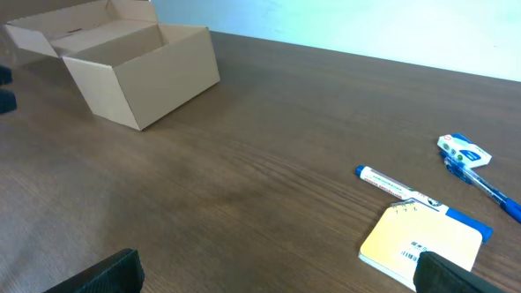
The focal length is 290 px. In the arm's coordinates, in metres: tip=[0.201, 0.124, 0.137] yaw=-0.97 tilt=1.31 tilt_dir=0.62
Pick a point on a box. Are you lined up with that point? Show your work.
Box: pixel (139, 62)
Going straight down, the gripper lands: below the picture
Error right in the picture: about -0.204 m
Error up in the picture: about 0.347 m
Picture right, in the arm's axes = (cos(yaw), sin(yaw)) = (cos(-0.97), sin(-0.97)) = (0.565, -0.825)
Picture up, in the arm's axes = (-sin(yaw), cos(yaw)) = (0.825, 0.565)
Move = error right * picture right + error up * picture up = -0.204 * (0.565, -0.825) + 0.347 * (0.825, 0.565) = (0.171, 0.364) m
New position = tip + move = (0.201, 0.124) + (0.171, 0.364) = (0.372, 0.488) m
Length of the move = sqrt(0.171^2 + 0.364^2) = 0.402 m
Lined up (within 0.02 m)? 0.402 >= 0.02, so no
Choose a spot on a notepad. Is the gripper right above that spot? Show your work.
Notepad: pixel (414, 229)
Going straight down, the gripper lands: below the picture
Error right in the picture: about 0.113 m
Error up in the picture: about 0.107 m
Picture right, in the arm's axes = (cos(yaw), sin(yaw)) = (cos(-0.97), sin(-0.97)) = (0.565, -0.825)
Picture up, in the arm's axes = (-sin(yaw), cos(yaw)) = (0.825, 0.565)
Move = error right * picture right + error up * picture up = 0.113 * (0.565, -0.825) + 0.107 * (0.825, 0.565) = (0.152, -0.033) m
New position = tip + move = (0.201, 0.124) + (0.152, -0.033) = (0.353, 0.091) m
Length of the move = sqrt(0.152^2 + (-0.033)^2) = 0.156 m
Lined up (within 0.02 m)? 0.156 >= 0.02, so no
